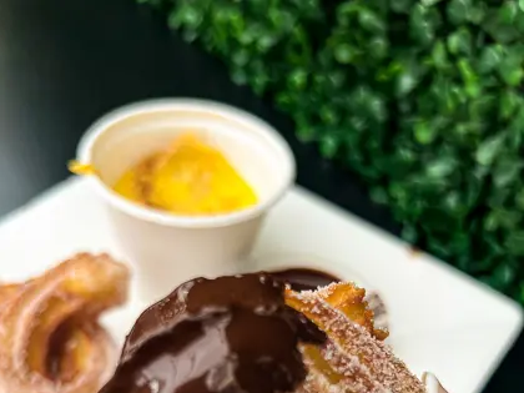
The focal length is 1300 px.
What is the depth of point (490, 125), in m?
0.413
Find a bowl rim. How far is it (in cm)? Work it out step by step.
Location: (191, 107)
Edge pixels: (76, 150), (296, 172)
Apparent span = sqrt((296 - 76)**2 + (172 - 150)**2) = 221 px
Physical span ~ 7.0 cm
Depth = focal length * physical span / apparent span = 1300 * 7.0 / 221 = 41.2 cm
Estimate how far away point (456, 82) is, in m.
0.417
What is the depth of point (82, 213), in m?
0.445
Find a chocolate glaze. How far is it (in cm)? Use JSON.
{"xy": [196, 386], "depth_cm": 23.9}
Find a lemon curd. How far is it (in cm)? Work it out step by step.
Location: (187, 181)
Edge pixels: (121, 176), (253, 190)
Apparent span = sqrt((253 - 121)**2 + (190 - 176)**2) = 133 px
Physical span ~ 4.3 cm
Depth = focal length * physical span / apparent span = 1300 * 4.3 / 133 = 42.0 cm
